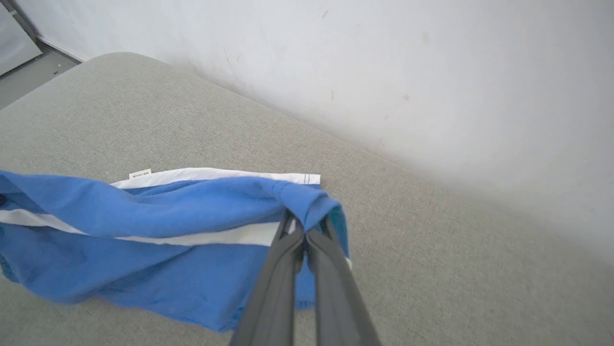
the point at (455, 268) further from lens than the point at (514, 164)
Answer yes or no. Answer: no
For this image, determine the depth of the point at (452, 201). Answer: 316mm
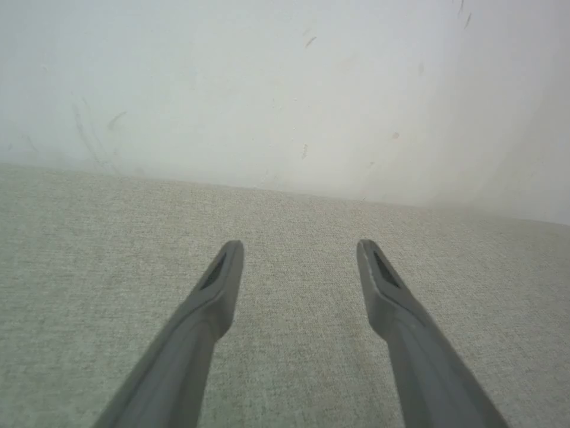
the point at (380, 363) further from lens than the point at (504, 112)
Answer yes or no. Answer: no
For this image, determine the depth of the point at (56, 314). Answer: 137mm
